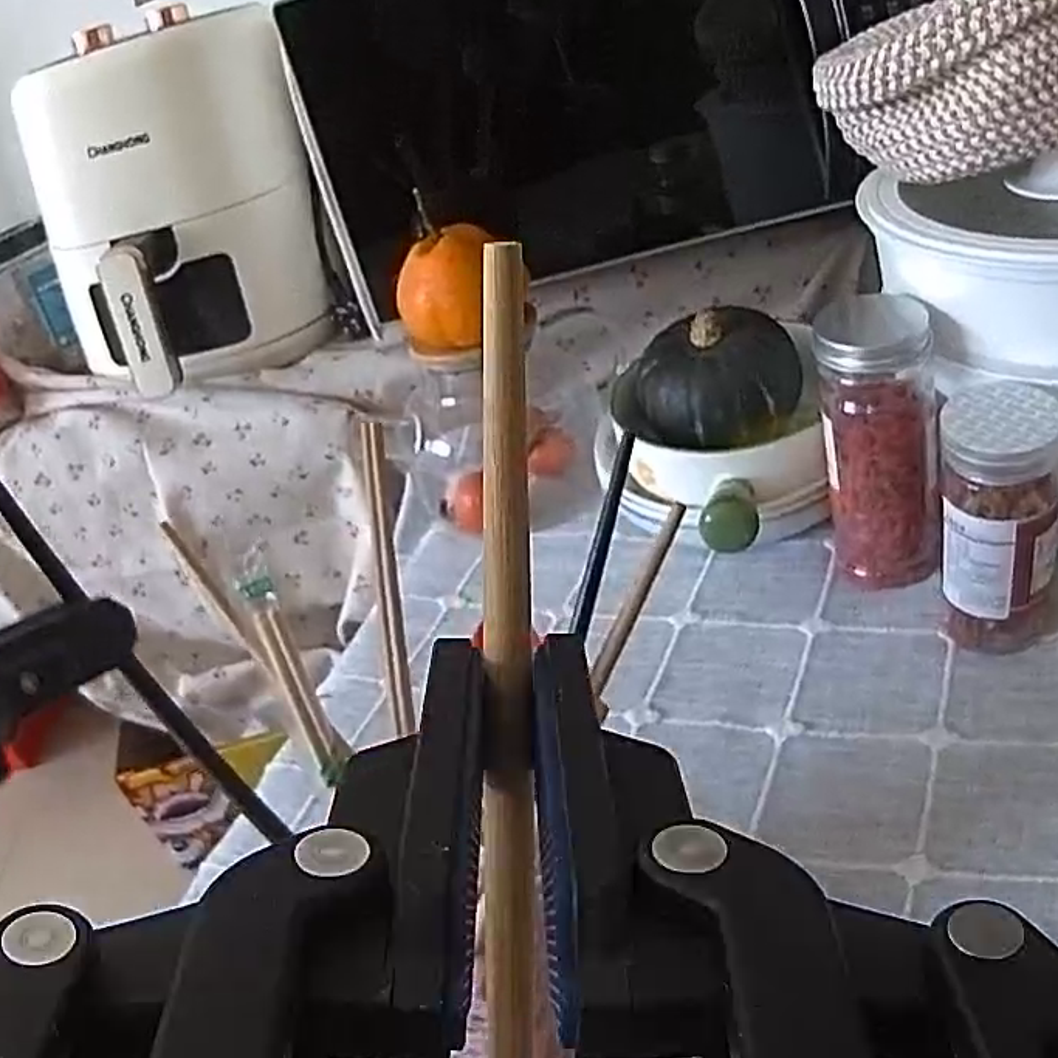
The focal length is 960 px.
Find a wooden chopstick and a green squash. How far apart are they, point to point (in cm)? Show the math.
Wooden chopstick: pixel (510, 810), depth: about 11.3 cm
Green squash: pixel (717, 377), depth: about 52.3 cm
Difference across the image: about 13.6 cm
Depth difference = 52.3 - 11.3 = 41.0 cm
Distance = sqrt(difference across the image^2 + depth difference^2) = sqrt(13.6^2 + 41.0^2) = 43.2 cm
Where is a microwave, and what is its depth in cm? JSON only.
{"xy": [580, 70], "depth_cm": 59.6}
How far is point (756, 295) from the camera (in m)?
0.683
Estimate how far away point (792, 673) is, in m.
0.441
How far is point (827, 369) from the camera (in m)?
0.427
